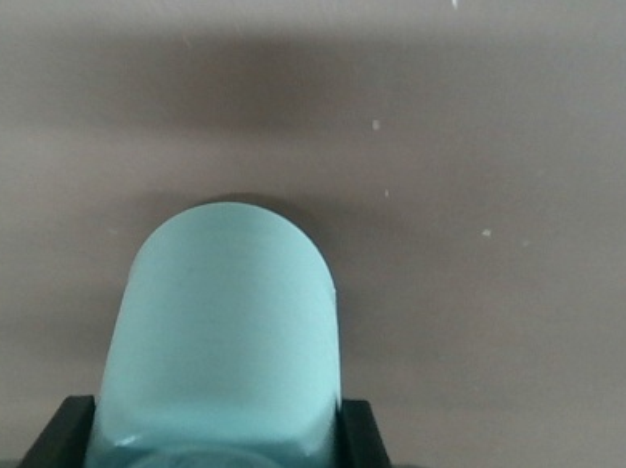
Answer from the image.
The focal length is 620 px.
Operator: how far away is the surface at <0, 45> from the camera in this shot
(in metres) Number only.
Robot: 0.181
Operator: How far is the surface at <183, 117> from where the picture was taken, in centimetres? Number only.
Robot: 19.4
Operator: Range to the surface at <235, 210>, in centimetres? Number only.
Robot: 18.9
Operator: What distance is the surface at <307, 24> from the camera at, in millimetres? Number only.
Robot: 186
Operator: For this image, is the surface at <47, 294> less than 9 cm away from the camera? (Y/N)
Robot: N
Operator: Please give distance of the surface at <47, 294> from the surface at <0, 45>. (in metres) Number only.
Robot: 0.086
